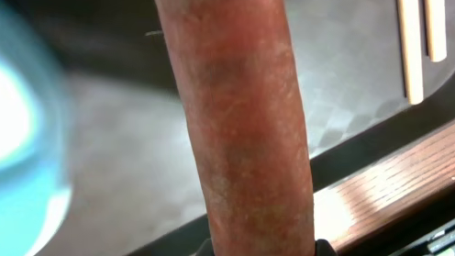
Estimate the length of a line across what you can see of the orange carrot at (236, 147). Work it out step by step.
True span ≈ 2.8 cm
Endpoints: (195, 155), (305, 136)
Span in pixels = √((305 - 195)² + (155 - 136)²) = 112 px
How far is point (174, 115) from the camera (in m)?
0.14
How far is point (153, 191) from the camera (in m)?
0.16
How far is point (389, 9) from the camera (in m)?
0.14
